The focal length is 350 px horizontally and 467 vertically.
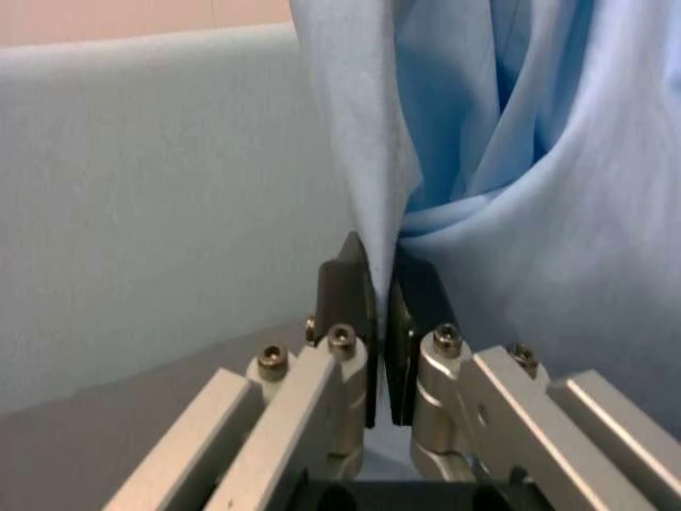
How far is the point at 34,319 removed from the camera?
18.50 inches

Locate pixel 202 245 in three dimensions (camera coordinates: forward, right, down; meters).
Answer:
(0.530, -0.208, -0.014)

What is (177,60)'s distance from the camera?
1.572 ft

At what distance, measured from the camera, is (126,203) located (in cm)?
48.6

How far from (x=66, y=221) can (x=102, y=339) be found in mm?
134

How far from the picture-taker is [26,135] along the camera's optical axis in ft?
1.435

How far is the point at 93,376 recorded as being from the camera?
508mm

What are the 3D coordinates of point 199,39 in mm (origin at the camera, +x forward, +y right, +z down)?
(491, -198, -234)

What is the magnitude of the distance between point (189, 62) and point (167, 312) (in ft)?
0.915

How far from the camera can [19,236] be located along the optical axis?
451 millimetres

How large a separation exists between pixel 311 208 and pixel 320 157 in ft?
0.213

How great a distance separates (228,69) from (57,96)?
0.217 metres

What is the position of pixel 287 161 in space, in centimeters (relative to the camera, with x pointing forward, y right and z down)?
(55.2, -8.0, -11.5)

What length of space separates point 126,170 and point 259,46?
23.2 cm

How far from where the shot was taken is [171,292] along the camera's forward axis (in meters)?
0.527

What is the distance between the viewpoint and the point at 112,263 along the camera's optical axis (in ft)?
1.614

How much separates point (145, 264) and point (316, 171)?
0.923ft

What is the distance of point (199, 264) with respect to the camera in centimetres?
53.3
